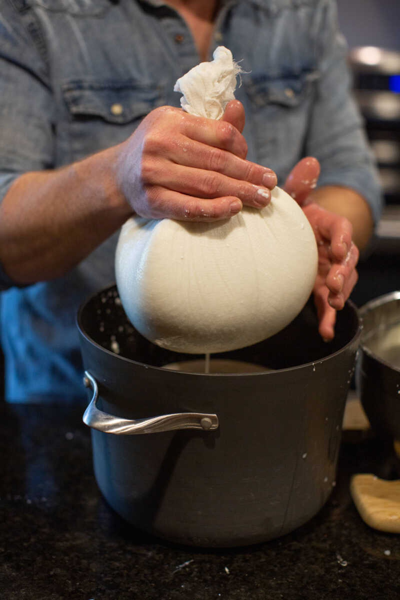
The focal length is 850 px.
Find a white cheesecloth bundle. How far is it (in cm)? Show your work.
Position in the image: (216, 255)
Endpoints: (209, 351), (228, 51)
Size in the image = √((228 - 209)² + (351 - 51)²) = 301 px
Actual size ≈ 25.8 cm
Depth = focal length × actual size / size in the image = 850 × 25.8 / 301 = 72.9 cm
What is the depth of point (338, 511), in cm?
79.5
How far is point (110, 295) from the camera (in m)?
0.871
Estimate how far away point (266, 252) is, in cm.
73.0
